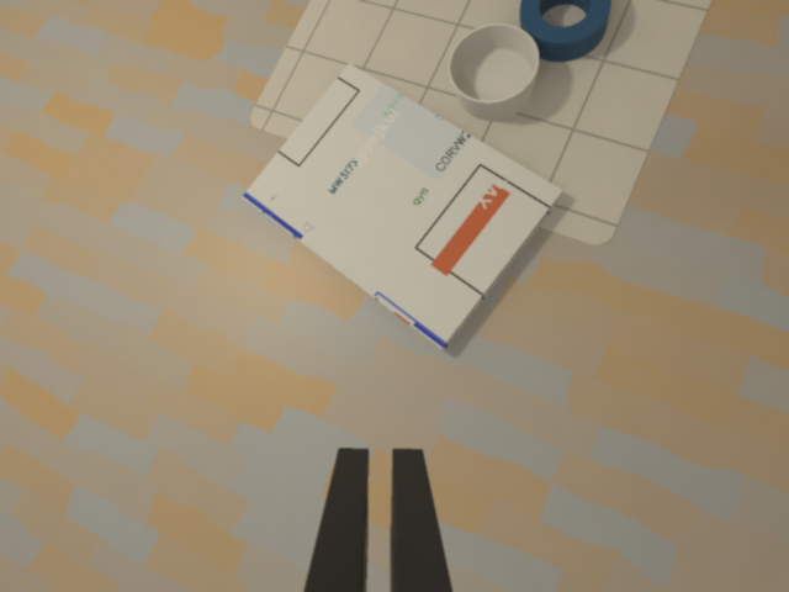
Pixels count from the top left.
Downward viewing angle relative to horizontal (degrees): 71°
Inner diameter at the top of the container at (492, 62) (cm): 5.3 centimetres
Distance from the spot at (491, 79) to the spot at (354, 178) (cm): 11.1 centimetres
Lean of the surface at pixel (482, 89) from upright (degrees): 90°
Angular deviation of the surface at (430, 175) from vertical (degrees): 90°
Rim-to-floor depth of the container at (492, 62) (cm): 2.0 centimetres
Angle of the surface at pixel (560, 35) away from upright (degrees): 90°
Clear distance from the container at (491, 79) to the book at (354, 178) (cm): 1.5 centimetres
